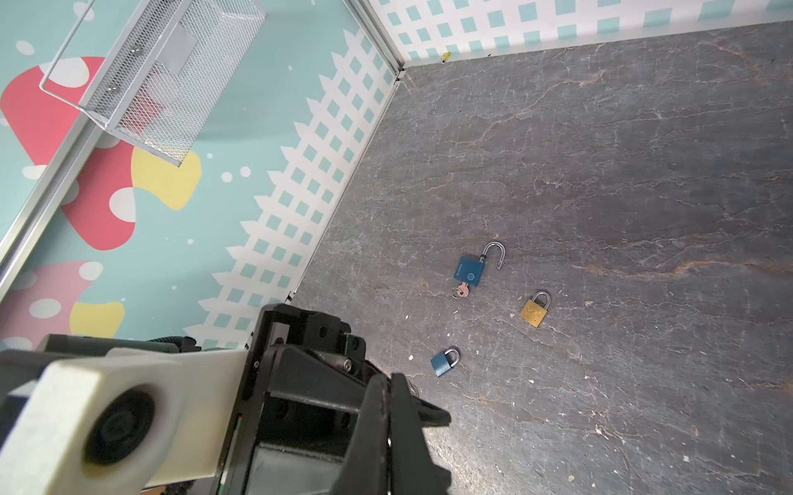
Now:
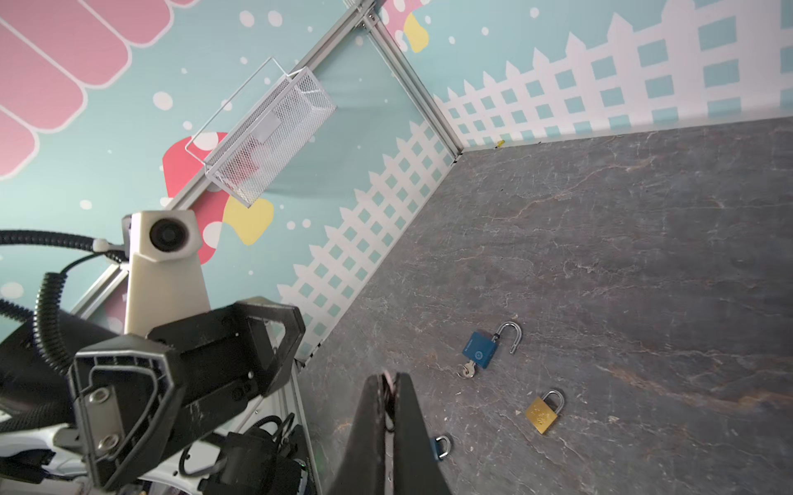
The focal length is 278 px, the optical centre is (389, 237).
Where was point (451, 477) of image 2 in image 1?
[464, 377]
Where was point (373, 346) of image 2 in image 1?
[357, 288]
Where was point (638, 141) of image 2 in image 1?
[588, 54]
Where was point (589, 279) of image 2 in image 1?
[557, 194]
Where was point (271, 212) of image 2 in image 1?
[198, 164]
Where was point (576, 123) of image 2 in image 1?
[526, 32]
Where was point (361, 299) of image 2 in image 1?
[327, 244]
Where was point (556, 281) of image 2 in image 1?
[529, 199]
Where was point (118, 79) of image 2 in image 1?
out of view
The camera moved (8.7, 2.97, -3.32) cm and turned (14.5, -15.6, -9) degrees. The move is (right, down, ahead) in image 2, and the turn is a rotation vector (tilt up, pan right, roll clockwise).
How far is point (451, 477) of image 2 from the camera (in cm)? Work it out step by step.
Same point in image 1: (464, 377)
Lens distortion: small, but non-square pixels can throw off triangulation
Depth: about 32.1 cm
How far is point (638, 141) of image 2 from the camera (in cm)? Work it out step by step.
Same point in image 1: (588, 54)
Lens distortion: small, but non-square pixels can throw off triangulation
Depth: about 41.7 cm
